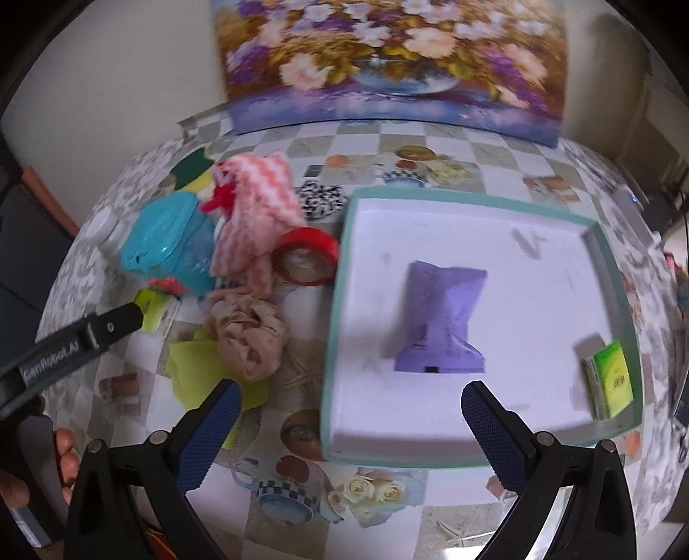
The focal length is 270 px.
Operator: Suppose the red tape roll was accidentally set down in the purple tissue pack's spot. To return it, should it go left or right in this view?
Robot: left
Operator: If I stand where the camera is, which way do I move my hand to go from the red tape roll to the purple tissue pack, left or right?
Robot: right
